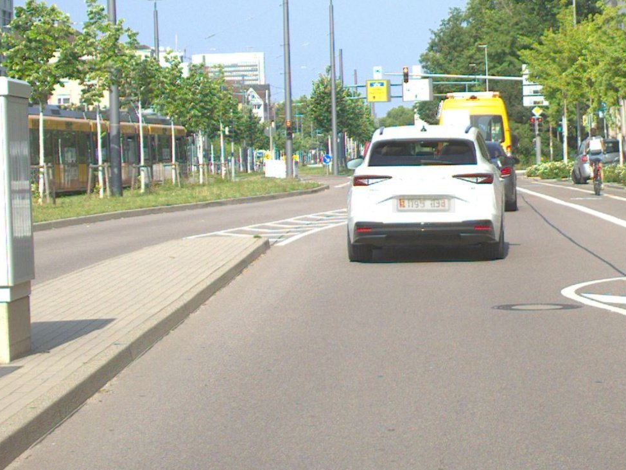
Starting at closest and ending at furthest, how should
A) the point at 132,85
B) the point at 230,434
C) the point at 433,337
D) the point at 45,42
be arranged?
the point at 230,434 → the point at 433,337 → the point at 45,42 → the point at 132,85

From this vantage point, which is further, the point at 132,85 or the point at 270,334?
the point at 132,85

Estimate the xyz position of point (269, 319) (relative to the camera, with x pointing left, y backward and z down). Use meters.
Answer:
(0.37, -18.69, 0.71)

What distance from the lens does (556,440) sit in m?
11.4

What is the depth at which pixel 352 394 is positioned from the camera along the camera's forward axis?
528 inches

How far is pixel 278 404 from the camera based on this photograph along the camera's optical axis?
13.0 m

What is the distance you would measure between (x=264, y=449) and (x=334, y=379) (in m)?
3.18

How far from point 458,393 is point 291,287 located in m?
9.45

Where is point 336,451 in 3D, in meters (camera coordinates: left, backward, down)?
(-0.12, -11.07, 1.08)

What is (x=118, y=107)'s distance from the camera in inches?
2601

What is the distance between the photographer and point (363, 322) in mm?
18347

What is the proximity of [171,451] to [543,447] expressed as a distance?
6.11 feet

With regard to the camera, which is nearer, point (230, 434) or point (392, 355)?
point (230, 434)

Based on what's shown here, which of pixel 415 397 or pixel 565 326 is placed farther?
pixel 565 326

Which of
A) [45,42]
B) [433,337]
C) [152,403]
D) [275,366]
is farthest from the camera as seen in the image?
[45,42]

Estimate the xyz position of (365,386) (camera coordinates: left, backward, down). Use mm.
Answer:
(-330, -13800, 941)

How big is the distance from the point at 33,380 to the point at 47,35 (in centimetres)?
4302

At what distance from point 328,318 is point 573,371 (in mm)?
4385

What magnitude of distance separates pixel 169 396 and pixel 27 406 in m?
1.47

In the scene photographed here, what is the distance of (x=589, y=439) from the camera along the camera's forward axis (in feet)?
37.3

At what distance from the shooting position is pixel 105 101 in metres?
65.7

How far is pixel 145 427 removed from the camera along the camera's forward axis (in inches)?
472

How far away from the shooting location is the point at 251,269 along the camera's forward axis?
23.6 metres
